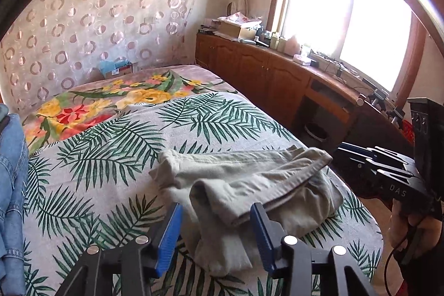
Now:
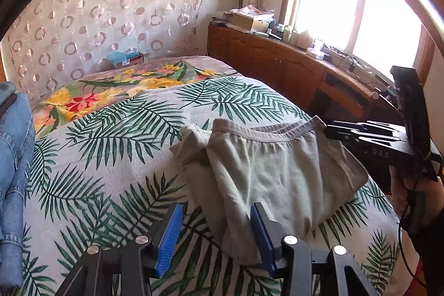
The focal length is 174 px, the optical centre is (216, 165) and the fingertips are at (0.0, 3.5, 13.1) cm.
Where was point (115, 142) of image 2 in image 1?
[102, 164]
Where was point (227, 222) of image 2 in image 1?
[201, 238]
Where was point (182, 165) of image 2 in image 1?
[159, 188]
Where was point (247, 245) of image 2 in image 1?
[220, 257]
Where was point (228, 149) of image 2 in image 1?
[201, 174]
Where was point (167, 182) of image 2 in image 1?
[147, 203]
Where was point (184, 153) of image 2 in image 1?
[160, 178]
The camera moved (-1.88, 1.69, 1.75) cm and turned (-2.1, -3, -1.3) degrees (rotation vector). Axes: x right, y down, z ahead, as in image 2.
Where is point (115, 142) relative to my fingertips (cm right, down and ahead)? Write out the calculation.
Same point in image 1: (102, 164)
Lens distortion: too large to triangulate
Depth: about 18.9 cm
Right of the camera: about -12.5 cm
Down from the camera: about -2.8 cm
Offset = (right, down, depth) - fingertips = (-12.5, -2.8, 18.9) - (0.0, 3.5, 13.1) = (-12.5, -6.3, 5.8) cm
Is that point where the fingertips would close? no
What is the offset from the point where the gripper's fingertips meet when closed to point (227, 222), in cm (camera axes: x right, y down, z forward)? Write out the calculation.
Same point in image 1: (201, 238)
Lens distortion: too large to triangulate
Depth: about 13.1 cm
Right of the camera: about 0.9 cm
Down from the camera: about 4.5 cm
Offset = (right, down, depth) - fingertips = (0.9, 4.5, 13.1) - (0.0, 3.5, 13.1) = (0.9, 1.0, 0.0) cm
Is that point where the fingertips would close? yes
